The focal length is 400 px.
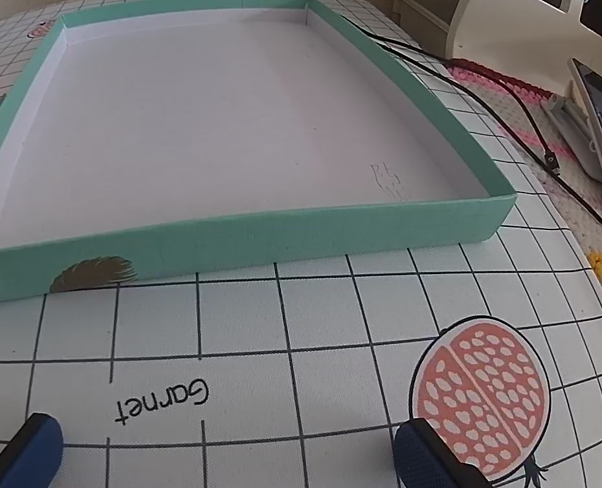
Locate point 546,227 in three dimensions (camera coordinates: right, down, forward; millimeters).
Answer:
(145, -15, 202)

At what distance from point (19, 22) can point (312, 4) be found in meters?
0.363

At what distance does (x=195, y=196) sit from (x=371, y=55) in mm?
174

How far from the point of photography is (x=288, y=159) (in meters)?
0.190

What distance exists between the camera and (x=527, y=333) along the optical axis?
0.489 ft

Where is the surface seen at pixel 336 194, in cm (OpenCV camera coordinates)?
(1.6, -2.2, 17.8)

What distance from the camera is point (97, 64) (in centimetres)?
24.9

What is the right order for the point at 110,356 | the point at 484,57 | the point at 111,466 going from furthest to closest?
the point at 484,57 > the point at 110,356 > the point at 111,466

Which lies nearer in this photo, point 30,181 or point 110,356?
point 110,356

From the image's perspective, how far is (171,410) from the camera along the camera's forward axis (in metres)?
0.106

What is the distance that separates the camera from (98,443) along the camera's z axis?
0.311 feet

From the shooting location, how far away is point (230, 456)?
101 mm

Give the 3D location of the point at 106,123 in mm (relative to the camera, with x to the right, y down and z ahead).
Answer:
(-104, -70, 195)

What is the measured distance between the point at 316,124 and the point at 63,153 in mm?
136

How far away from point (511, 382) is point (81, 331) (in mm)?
160

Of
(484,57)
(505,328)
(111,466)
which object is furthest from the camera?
(484,57)

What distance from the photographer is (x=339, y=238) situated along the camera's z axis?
0.144 m

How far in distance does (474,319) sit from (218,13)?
325mm

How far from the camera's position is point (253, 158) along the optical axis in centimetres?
18.7

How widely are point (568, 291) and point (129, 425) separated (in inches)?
8.08

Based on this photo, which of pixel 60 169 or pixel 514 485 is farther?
pixel 60 169

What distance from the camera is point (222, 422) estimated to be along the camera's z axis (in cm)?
10.7

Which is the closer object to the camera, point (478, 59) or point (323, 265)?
point (323, 265)
